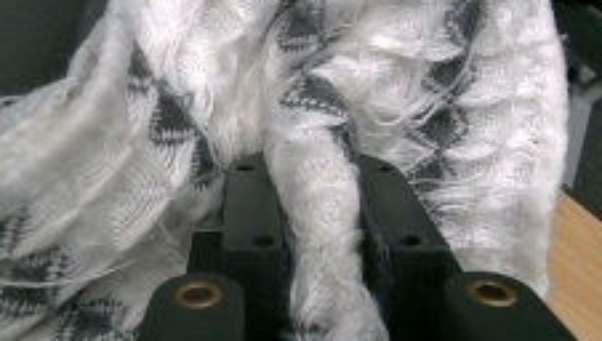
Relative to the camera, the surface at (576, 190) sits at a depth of one hundred forty-seven centimetres.
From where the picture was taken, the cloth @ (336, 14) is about twelve centimetres away.
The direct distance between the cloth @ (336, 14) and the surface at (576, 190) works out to one hundred fifty centimetres.
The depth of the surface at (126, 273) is eleven centimetres.
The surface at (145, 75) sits eleven centimetres from the camera.
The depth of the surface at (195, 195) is eleven centimetres.
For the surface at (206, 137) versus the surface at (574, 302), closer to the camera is the surface at (206, 137).
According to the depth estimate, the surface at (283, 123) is ten centimetres from the camera.
